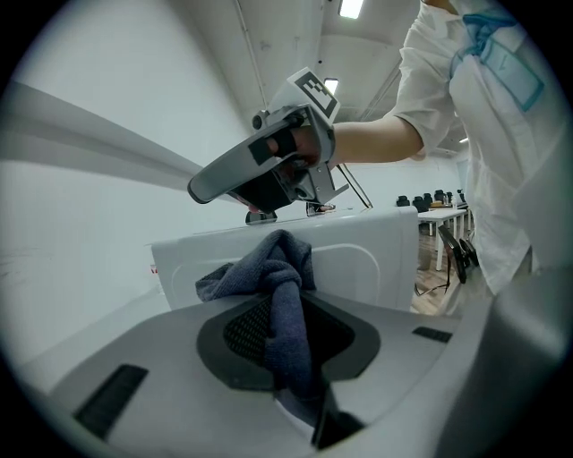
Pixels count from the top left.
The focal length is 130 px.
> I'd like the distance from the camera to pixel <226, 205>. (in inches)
62.7 inches.
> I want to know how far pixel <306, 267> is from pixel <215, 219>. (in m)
Roughly 1.400 metres in a straight line.
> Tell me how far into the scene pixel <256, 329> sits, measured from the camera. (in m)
Roughly 0.073 metres.
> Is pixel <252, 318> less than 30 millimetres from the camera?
no
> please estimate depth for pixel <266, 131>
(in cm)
Looks like 10.4 centimetres.
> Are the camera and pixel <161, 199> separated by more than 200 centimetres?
no
